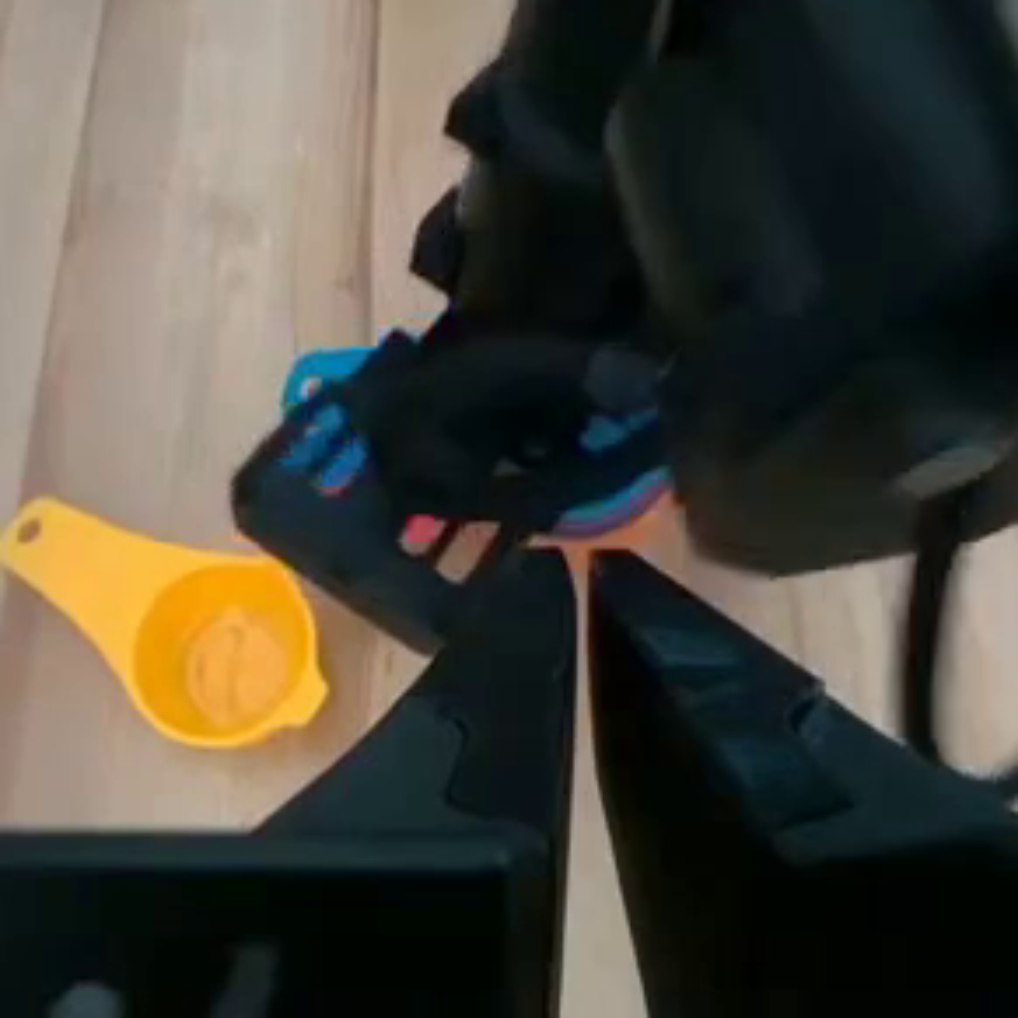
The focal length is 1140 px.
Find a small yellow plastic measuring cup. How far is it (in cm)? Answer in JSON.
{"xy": [197, 620], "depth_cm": 41.5}
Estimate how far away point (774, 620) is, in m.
0.429
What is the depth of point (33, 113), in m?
0.535
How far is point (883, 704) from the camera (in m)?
0.416
